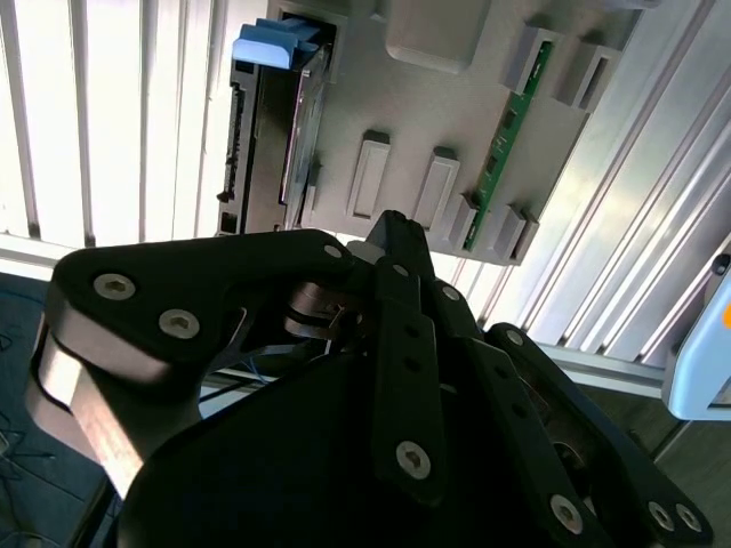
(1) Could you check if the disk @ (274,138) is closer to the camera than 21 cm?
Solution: yes
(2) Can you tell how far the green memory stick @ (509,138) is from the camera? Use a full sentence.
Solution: From the viewpoint of this photo, the green memory stick @ (509,138) is 27 cm away.
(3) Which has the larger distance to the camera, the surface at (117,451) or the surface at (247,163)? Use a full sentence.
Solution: Of the surface at (117,451) and the surface at (247,163), the more remote from the camera is the surface at (247,163).
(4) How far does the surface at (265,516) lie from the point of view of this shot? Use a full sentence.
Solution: The camera sees the surface at (265,516) at a depth of 6 cm.
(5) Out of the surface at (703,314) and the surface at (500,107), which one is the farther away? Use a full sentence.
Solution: Comparing the surface at (703,314) with the surface at (500,107), the object at greater depth is the surface at (703,314).
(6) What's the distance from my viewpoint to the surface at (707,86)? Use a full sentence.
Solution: The camera sees the surface at (707,86) at a depth of 29 cm.
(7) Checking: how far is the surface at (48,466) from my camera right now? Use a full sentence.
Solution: From the lens, the surface at (48,466) is about 175 cm away.
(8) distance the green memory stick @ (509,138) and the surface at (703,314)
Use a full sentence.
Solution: The surface at (703,314) lies at a distance from the green memory stick @ (509,138) of about 22 cm.
